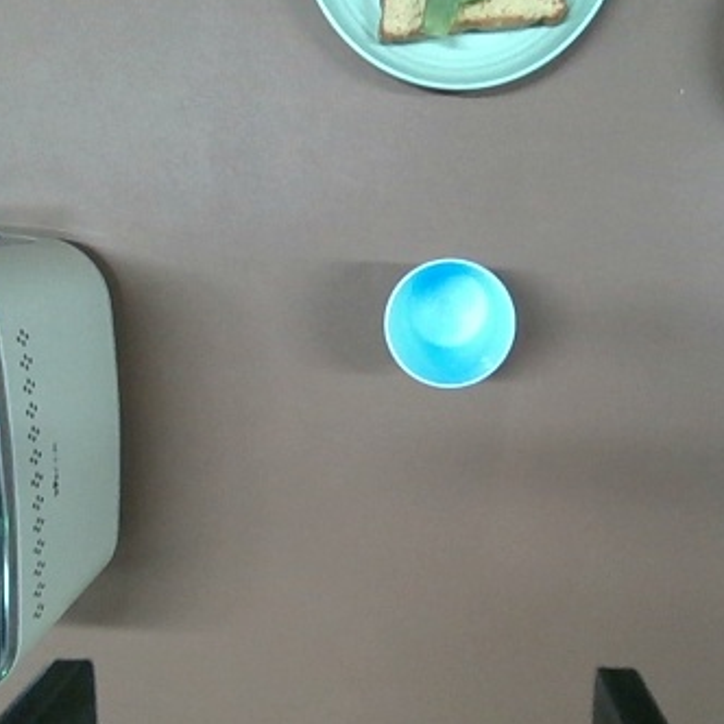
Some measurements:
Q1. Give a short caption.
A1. Blue cup between toaster and plate

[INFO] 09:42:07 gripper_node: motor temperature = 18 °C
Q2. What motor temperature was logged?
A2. 18 °C

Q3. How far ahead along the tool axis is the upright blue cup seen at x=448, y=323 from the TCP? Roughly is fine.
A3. about 0.42 m

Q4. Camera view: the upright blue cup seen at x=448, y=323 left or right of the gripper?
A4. right

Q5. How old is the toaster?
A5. Can't tell from the photo.

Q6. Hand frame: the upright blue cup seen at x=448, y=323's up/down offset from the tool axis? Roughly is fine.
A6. up: 0.07 m

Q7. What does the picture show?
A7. A top-down view of a blue cup on a grey-brown surface, with part of a toaster at the left and a plate of bread at the top.

